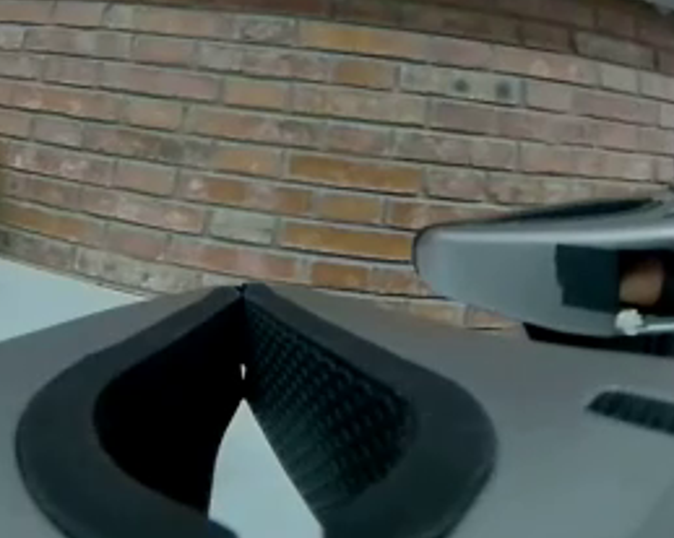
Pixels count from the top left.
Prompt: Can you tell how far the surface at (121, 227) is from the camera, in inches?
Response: 25

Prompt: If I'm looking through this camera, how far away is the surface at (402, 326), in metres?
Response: 0.10

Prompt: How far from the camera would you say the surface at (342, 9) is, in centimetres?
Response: 58

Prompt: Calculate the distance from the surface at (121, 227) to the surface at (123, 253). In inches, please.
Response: 2

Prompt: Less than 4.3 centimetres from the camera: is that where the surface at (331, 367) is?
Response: No.

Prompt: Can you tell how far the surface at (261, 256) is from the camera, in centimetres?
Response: 69

